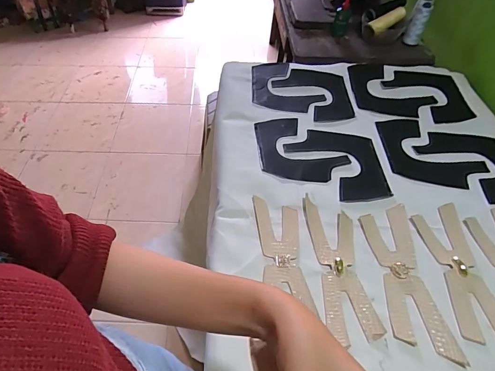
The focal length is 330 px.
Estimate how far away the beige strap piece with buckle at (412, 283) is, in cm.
50.1
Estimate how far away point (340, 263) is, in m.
0.509
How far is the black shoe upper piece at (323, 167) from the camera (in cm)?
67.4
